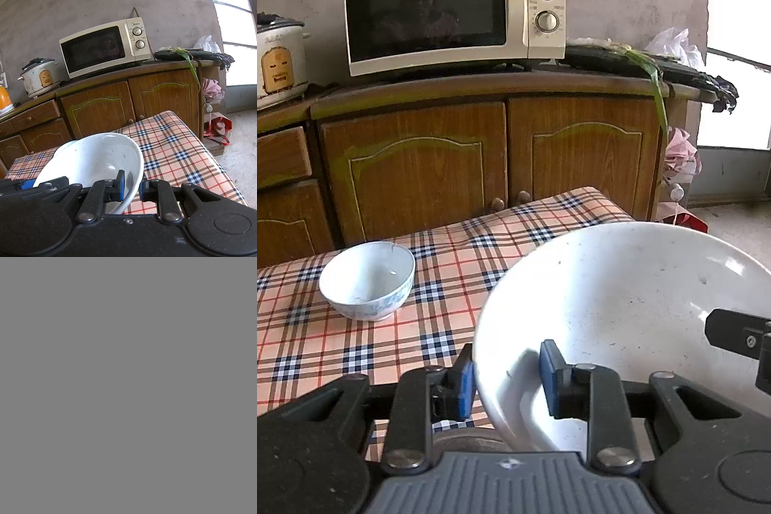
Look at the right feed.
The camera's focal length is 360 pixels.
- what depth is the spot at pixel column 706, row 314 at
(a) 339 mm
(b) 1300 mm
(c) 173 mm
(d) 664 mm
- (c) 173 mm
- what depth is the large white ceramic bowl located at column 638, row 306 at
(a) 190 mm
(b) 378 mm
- (a) 190 mm
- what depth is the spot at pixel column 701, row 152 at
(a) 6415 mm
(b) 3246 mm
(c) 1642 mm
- (c) 1642 mm
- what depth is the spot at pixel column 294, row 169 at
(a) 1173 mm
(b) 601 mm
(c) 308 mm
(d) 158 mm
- (b) 601 mm
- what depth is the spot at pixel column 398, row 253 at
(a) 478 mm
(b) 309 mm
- (a) 478 mm
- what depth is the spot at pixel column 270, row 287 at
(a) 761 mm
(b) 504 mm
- (b) 504 mm
